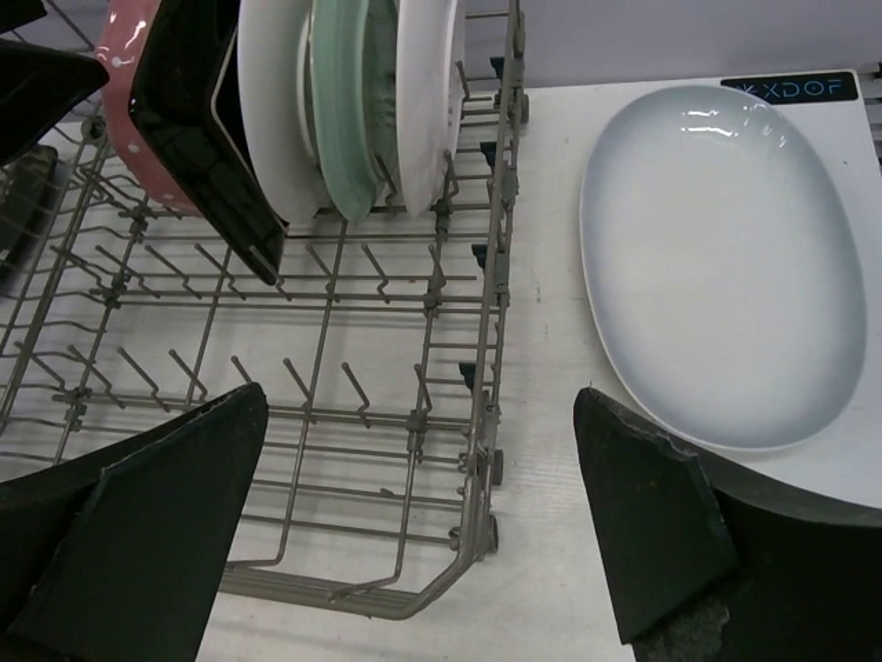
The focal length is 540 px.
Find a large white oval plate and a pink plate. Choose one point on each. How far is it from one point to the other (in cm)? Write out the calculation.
Large white oval plate: at (721, 255), depth ≈ 43.2 cm
Pink plate: at (130, 145), depth ≈ 31.0 cm
Gap in the image plane ≈ 40.9 cm
Depth gap = 43.2 - 31.0 = 12.2 cm
Straight-line distance = sqrt(gap in the image plane^2 + depth gap^2) = sqrt(40.9^2 + 12.2^2) = 42.7 cm
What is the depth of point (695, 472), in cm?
8.8
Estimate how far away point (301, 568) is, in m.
0.41
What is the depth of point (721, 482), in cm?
8.4
